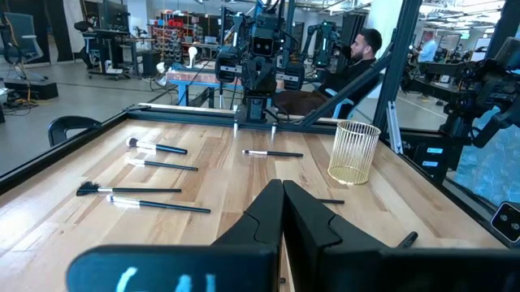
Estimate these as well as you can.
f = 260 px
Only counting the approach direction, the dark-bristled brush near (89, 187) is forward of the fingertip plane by 10.5 in.
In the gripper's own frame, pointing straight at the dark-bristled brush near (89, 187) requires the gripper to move down.
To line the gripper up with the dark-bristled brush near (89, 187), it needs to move 11.1 in left.
